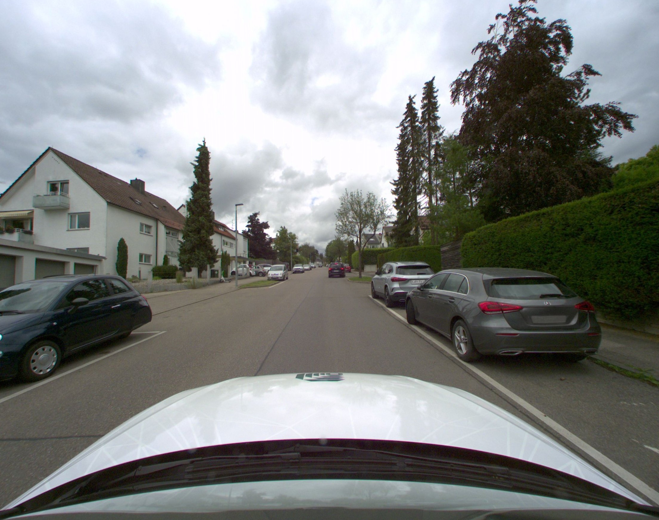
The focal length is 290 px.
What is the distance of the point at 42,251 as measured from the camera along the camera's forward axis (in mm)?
13421

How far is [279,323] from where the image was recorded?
757 cm

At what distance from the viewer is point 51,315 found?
169 inches

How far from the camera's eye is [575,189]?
55.4 feet

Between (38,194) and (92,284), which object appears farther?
(38,194)

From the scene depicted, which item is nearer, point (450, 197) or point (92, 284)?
point (92, 284)

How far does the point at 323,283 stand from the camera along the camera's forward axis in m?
22.8

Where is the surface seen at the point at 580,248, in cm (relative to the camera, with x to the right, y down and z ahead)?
(535, -22, 644)

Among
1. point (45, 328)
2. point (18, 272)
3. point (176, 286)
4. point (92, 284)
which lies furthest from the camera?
point (176, 286)

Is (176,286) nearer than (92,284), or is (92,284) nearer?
(92,284)

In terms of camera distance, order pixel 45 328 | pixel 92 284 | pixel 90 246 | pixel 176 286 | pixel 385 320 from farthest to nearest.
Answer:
pixel 90 246, pixel 176 286, pixel 385 320, pixel 92 284, pixel 45 328

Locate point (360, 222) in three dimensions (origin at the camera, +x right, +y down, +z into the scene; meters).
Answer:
(2.37, -2.88, 22.68)

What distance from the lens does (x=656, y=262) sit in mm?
5061

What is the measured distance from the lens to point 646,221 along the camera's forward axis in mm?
5132

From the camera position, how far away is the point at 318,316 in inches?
329

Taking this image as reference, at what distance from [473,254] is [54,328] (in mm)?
11734

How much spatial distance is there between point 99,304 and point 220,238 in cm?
4515

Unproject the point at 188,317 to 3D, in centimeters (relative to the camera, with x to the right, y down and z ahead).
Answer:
(-458, 184, 913)

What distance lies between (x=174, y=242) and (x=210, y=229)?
5.90 m

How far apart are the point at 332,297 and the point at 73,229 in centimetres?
2231

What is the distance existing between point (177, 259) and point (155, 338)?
20241 mm

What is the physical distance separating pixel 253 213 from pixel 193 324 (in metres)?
61.0

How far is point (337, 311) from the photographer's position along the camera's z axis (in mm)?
9327
